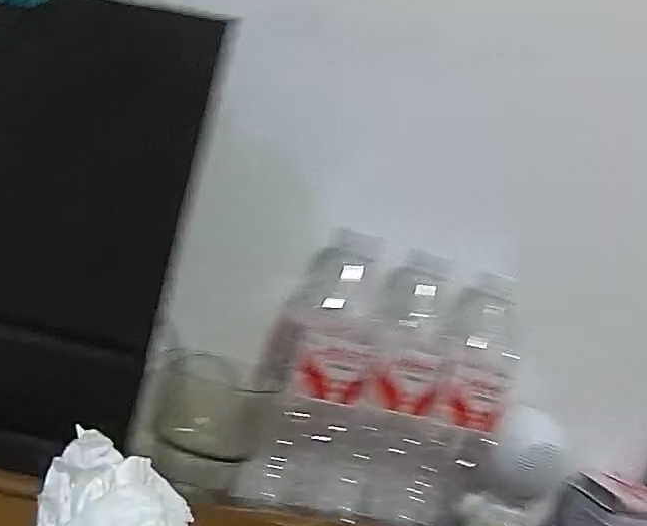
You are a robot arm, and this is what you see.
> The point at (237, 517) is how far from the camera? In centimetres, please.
roughly 38.2 centimetres
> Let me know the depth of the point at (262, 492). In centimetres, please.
roughly 54.0 centimetres
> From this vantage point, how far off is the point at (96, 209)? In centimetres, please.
roughly 40.5 centimetres
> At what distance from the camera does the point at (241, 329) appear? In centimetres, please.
roughly 56.7 centimetres
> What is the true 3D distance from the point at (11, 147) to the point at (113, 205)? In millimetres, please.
roughly 67 millimetres
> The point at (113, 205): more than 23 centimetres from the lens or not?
yes
